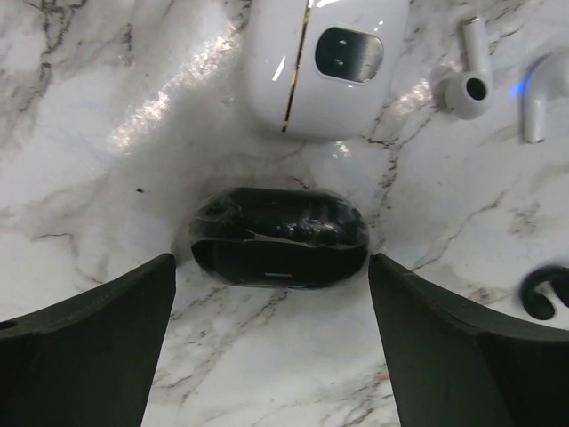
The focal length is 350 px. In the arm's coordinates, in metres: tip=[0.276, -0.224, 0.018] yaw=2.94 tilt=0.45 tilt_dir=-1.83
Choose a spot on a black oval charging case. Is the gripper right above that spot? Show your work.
Black oval charging case: at (258, 237)
Going straight down, the gripper lands at: (272, 261)
Error right in the image ≈ -0.004 m
Error up in the image ≈ 0.023 m
Image right, in the arm's axes = (cos(yaw), sin(yaw)) = (cos(2.94), sin(2.94)) = (-0.980, 0.200)
Image up, in the arm's axes = (-sin(yaw), cos(yaw)) = (-0.200, -0.980)
Move = error right * image right + error up * image up = -0.004 * (-0.980, 0.200) + 0.023 * (-0.200, -0.980) = (-0.001, -0.023) m
New position = tip + move = (0.276, -0.224) + (-0.001, -0.023) = (0.275, -0.247) m
Distance to move = sqrt((-0.001)^2 + (-0.023)^2) = 0.023 m
Lined up (within 0.02 m)? 0.023 >= 0.02, so no
